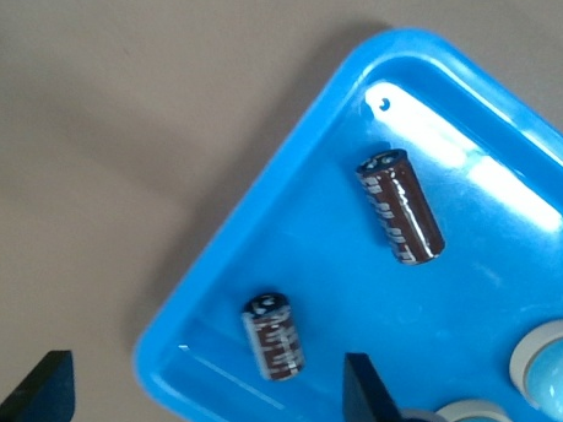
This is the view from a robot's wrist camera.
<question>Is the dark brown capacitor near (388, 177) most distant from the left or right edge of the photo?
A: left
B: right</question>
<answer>A</answer>
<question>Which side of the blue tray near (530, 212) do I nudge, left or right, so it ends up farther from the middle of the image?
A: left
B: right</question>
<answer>A</answer>
